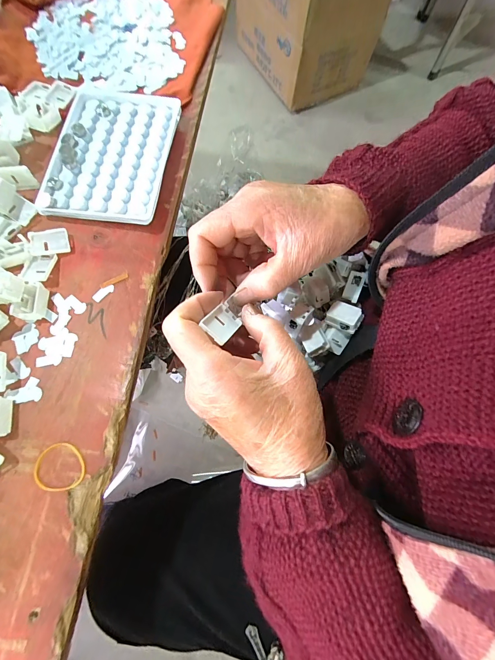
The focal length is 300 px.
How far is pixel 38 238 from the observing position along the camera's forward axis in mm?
235

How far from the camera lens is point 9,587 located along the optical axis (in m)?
0.174

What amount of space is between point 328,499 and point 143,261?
0.207 meters

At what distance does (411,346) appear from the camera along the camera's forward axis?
0.183 meters

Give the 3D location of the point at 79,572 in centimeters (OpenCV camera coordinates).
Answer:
(-9.8, 14.2, 17.6)

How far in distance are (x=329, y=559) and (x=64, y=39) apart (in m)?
0.494

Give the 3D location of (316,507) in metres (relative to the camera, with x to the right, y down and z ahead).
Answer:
(0.036, 0.093, 0.157)

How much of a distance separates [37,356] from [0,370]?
22 millimetres

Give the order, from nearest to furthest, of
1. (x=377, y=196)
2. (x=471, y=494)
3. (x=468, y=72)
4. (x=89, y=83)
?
1. (x=471, y=494)
2. (x=377, y=196)
3. (x=89, y=83)
4. (x=468, y=72)

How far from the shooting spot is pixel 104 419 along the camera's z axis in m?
0.203

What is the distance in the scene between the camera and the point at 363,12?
0.863 m

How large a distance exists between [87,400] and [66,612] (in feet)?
0.389

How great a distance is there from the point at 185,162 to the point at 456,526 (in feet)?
1.028

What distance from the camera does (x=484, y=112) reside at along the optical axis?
0.238m

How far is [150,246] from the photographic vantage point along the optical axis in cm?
24.2

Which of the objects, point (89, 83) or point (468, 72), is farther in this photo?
point (468, 72)

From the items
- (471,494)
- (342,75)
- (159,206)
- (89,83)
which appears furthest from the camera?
(342,75)

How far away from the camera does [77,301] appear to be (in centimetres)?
22.7

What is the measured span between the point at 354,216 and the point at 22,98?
313mm

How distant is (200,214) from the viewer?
2.463ft

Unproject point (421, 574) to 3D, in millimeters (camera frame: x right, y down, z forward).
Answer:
(77, 108, 133)

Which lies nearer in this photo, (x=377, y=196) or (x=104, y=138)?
(x=377, y=196)

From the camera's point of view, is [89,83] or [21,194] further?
[89,83]
